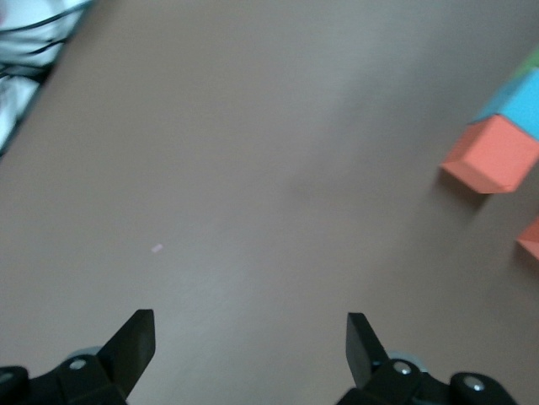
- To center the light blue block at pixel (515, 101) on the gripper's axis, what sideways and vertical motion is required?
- You'd move 272 mm right and 158 mm up.
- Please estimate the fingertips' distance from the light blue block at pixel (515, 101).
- 372 mm, roughly.
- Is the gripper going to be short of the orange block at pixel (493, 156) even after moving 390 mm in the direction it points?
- No
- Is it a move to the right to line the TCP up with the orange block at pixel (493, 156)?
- Yes
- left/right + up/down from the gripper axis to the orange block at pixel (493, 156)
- Move 248 mm right and 99 mm up.
